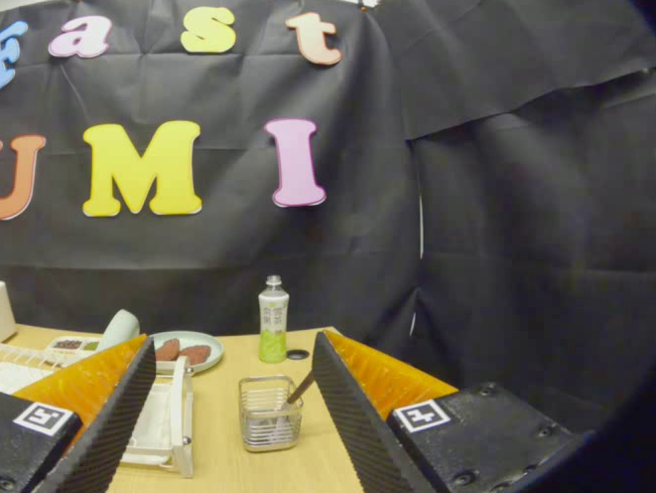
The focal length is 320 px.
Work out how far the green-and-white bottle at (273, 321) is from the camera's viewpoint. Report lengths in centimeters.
61.9 centimeters
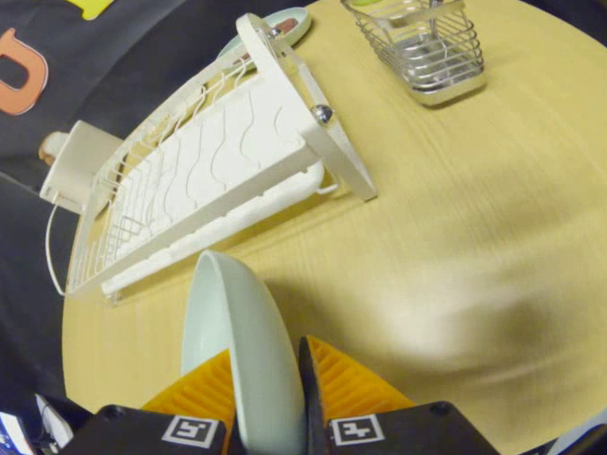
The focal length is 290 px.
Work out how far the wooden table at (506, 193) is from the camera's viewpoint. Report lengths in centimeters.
16.7 centimeters
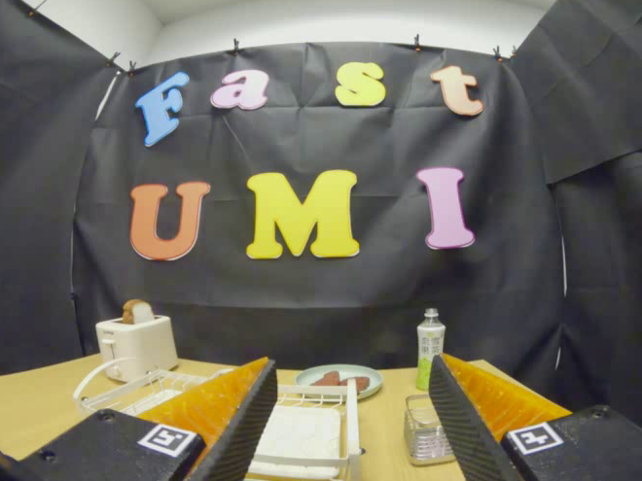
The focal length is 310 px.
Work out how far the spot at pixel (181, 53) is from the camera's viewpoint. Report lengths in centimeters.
112.7 centimeters
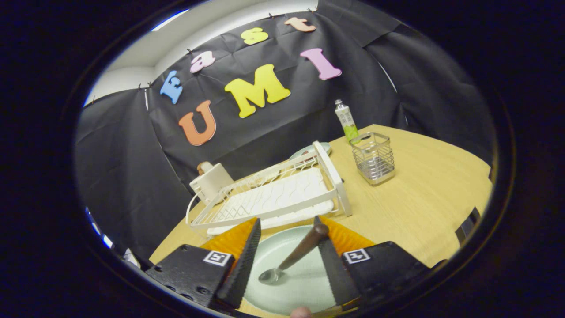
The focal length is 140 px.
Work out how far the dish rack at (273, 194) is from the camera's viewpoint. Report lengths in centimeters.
43.7 centimeters
